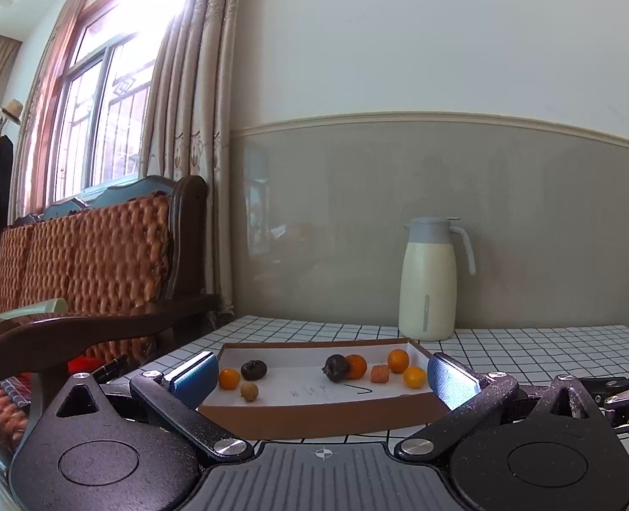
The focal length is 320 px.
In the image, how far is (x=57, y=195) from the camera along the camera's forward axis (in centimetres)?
152.5

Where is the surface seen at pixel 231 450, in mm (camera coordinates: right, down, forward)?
(-18, 41, 58)

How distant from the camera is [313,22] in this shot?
859mm

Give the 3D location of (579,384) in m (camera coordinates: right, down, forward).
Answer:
(0.085, 0.039, 0.069)

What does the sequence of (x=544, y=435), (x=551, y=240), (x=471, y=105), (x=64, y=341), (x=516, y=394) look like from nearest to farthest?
(x=544, y=435)
(x=516, y=394)
(x=64, y=341)
(x=551, y=240)
(x=471, y=105)

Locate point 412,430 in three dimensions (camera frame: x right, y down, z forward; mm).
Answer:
(115, 206, 327)

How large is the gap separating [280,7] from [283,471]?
4.148ft

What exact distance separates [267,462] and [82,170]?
178.5cm

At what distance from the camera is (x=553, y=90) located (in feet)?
2.156

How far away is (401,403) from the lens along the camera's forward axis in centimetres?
33.1

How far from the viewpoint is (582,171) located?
0.640m

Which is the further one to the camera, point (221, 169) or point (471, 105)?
point (221, 169)

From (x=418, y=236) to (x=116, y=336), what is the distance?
647 millimetres

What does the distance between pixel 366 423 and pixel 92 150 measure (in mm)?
1709

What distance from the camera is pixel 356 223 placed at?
0.833m

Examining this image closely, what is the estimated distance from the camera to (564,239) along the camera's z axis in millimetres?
669

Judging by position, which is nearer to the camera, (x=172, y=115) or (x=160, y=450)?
(x=160, y=450)

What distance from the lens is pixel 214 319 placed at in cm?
89.8

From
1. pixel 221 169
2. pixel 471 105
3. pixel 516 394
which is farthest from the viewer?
pixel 221 169

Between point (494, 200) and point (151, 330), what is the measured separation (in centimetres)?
87.0

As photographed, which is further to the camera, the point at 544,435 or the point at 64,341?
the point at 64,341

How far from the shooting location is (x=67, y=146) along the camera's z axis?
152.6 centimetres

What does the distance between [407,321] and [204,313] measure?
0.549 meters
